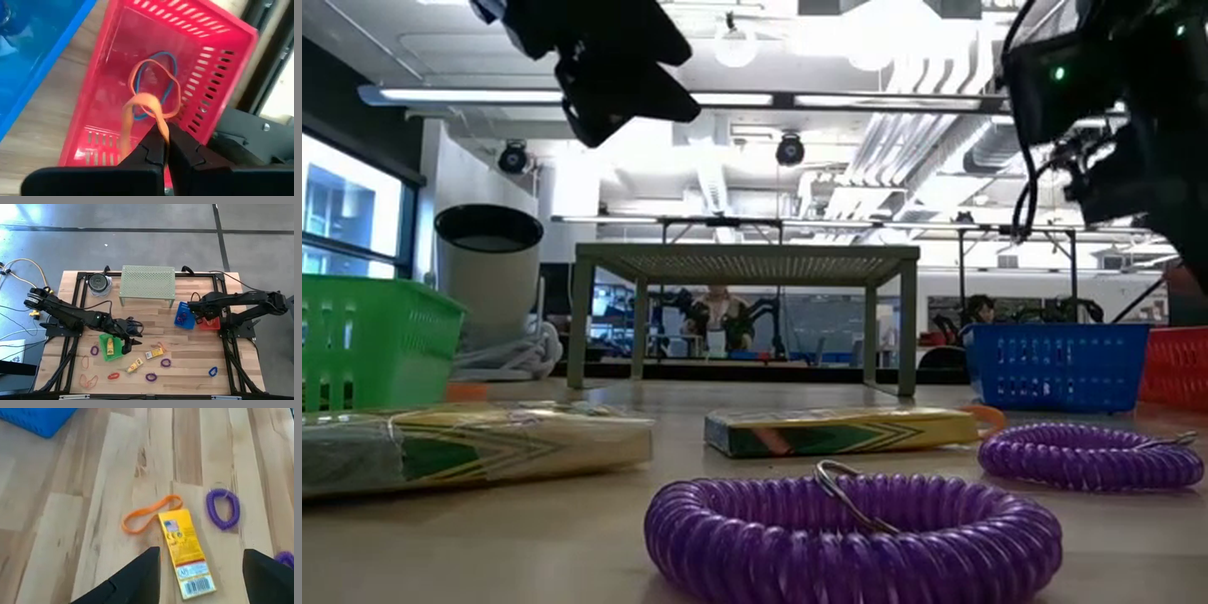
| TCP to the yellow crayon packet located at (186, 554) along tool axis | 0.148 m |
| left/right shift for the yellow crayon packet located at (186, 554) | Left 0.002 m |
